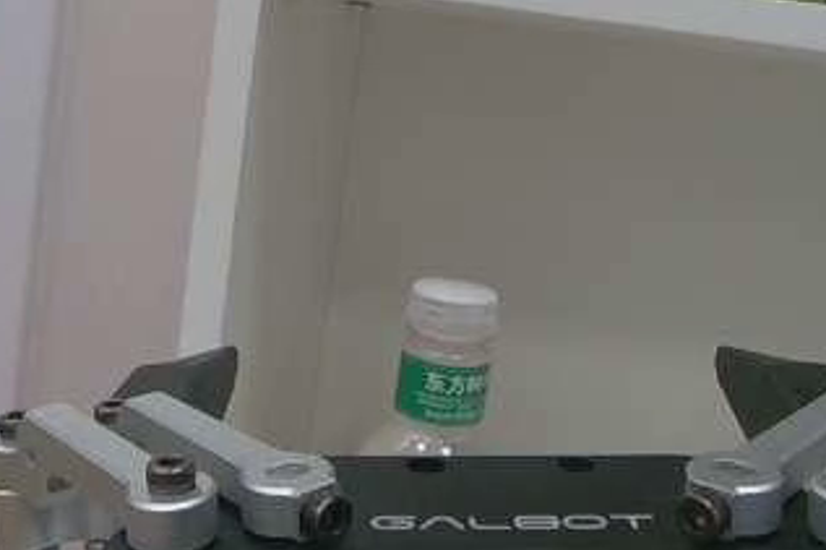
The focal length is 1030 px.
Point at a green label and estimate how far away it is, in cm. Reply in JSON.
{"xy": [436, 392], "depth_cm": 44.0}
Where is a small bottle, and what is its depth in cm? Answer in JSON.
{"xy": [449, 314], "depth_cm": 44.0}
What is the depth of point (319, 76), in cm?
54.6
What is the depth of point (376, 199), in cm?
66.0
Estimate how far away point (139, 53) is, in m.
0.69
